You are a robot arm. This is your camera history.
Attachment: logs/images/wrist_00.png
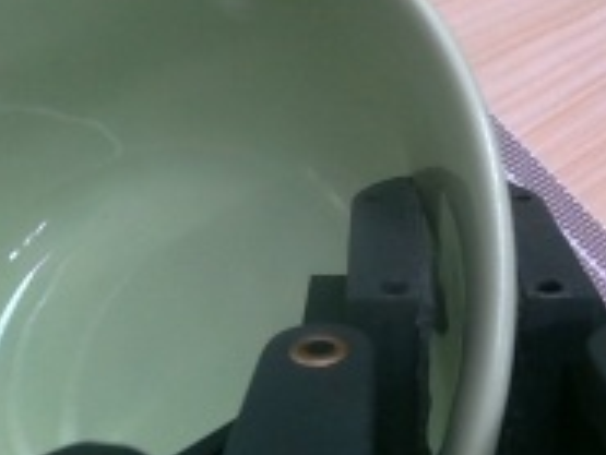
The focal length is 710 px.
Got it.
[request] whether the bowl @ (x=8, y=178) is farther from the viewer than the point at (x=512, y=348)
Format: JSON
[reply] {"estimate": true}
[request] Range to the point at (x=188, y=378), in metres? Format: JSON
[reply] {"estimate_m": 0.143}
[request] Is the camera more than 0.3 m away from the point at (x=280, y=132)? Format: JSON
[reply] {"estimate": false}
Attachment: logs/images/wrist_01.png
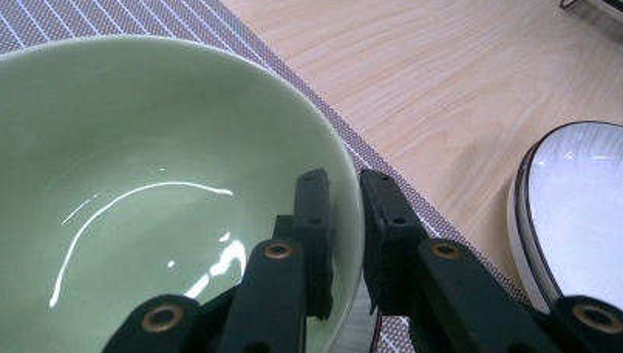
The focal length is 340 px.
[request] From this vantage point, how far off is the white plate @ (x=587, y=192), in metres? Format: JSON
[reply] {"estimate_m": 0.210}
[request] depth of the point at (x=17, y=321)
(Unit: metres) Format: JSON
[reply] {"estimate_m": 0.098}
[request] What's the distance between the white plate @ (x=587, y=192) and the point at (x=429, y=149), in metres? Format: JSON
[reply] {"estimate_m": 0.101}
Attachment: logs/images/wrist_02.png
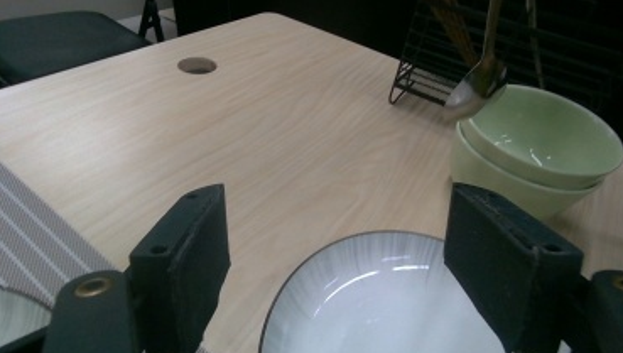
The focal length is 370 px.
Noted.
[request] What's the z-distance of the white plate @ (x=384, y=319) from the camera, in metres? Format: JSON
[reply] {"estimate_m": 0.230}
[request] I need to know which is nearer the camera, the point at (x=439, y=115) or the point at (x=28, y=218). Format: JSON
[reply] {"estimate": "point at (x=28, y=218)"}
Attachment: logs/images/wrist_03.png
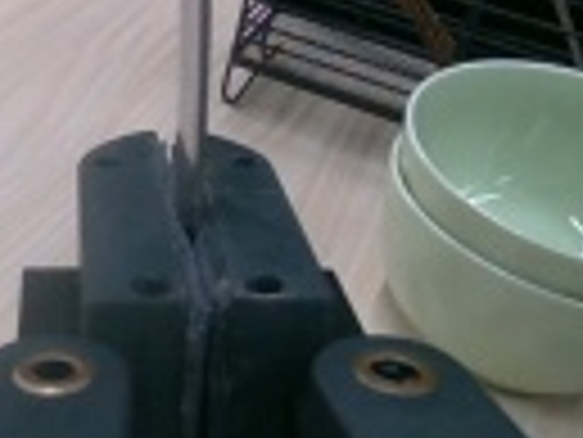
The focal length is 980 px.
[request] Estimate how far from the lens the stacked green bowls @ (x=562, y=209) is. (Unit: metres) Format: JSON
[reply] {"estimate_m": 0.423}
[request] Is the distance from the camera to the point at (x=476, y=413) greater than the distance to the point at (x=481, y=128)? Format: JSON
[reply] {"estimate": false}
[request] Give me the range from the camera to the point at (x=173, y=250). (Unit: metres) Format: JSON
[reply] {"estimate_m": 0.084}
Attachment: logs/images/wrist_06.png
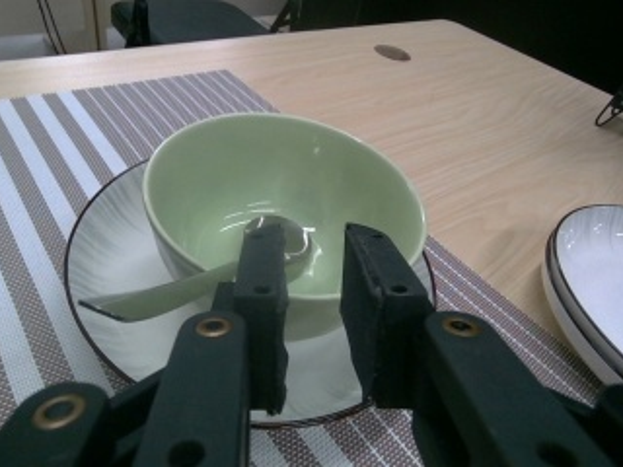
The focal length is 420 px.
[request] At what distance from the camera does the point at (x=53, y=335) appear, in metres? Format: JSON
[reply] {"estimate_m": 0.185}
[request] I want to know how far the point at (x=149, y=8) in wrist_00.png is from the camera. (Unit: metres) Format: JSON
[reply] {"estimate_m": 0.115}
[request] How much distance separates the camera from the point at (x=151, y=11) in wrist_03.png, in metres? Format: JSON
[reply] {"estimate_m": 0.575}
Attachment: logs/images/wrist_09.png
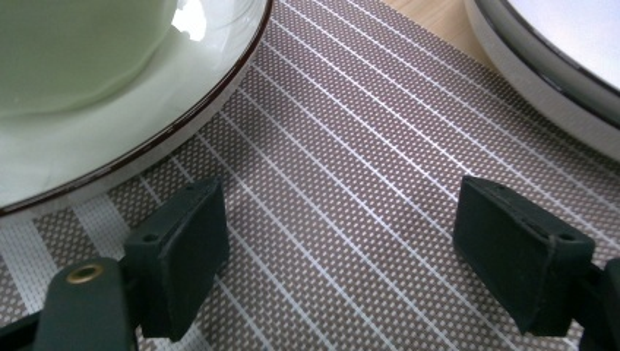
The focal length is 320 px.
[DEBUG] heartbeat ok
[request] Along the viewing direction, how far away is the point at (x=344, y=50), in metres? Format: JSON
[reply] {"estimate_m": 0.145}
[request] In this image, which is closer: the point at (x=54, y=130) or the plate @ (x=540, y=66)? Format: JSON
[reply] {"estimate": "plate @ (x=540, y=66)"}
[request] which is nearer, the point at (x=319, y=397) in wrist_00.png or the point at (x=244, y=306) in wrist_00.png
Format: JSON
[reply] {"estimate": "point at (x=319, y=397) in wrist_00.png"}
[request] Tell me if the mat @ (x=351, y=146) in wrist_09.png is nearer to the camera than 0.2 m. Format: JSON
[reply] {"estimate": true}
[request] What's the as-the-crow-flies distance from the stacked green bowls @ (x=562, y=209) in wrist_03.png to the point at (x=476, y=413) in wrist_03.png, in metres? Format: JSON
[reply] {"estimate_m": 0.365}
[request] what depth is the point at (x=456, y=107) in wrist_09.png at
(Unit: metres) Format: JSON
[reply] {"estimate_m": 0.131}
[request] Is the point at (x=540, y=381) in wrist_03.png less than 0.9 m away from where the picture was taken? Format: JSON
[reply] {"estimate": true}
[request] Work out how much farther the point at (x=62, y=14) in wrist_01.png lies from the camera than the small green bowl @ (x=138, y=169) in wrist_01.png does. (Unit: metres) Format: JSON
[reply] {"estimate_m": 0.067}
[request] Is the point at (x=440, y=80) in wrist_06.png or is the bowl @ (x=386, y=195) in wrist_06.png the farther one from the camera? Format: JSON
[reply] {"estimate": "point at (x=440, y=80) in wrist_06.png"}
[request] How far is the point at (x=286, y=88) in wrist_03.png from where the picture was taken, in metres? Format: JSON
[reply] {"estimate_m": 0.537}
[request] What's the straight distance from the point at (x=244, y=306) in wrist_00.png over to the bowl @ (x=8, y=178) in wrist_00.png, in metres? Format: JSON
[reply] {"estimate_m": 0.049}
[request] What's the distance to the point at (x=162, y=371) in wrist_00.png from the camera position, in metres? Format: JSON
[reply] {"estimate_m": 0.144}
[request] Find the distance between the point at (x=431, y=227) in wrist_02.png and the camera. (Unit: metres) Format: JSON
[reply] {"estimate_m": 0.318}
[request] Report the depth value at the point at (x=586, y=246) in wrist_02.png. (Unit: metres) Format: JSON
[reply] {"estimate_m": 0.328}
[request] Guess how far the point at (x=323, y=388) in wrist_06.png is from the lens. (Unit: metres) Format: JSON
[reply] {"estimate_m": 0.178}
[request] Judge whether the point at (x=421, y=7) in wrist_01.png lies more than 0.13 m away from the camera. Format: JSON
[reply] {"estimate": true}
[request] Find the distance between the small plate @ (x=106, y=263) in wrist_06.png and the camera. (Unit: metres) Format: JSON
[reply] {"estimate_m": 0.199}
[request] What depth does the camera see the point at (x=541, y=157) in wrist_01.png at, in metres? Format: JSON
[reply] {"estimate_m": 0.191}
